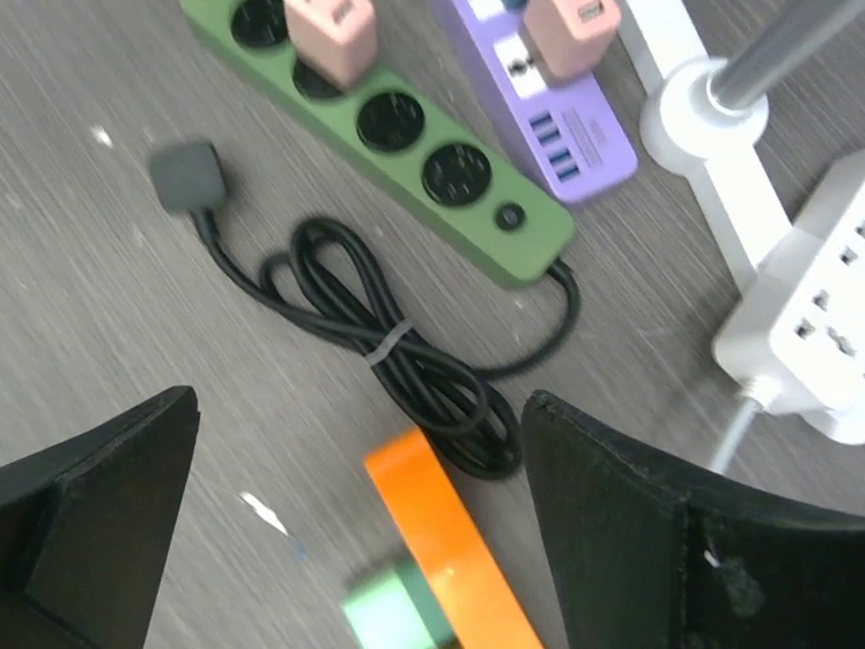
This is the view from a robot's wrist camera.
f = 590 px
Q: In the left-right direction, how far is the orange strip at (479, 575) from the fingers?
A) right 2 inches
B) left 2 inches
A: A) right 2 inches
Q: Sideways move to line up with the white power strip at (800, 338), please.
A) left 8 inches
B) right 8 inches
A: B) right 8 inches
Q: What distance lies between the plug at (331, 26) and the tips of the gripper?
A) 8 inches
B) 4 inches
A: A) 8 inches
Q: If we only count the gripper's forward direction, how far is the white power strip at (800, 338) from the fingertips?
A) 3 inches
B) 1 inch
C) 2 inches
D) 6 inches
A: A) 3 inches
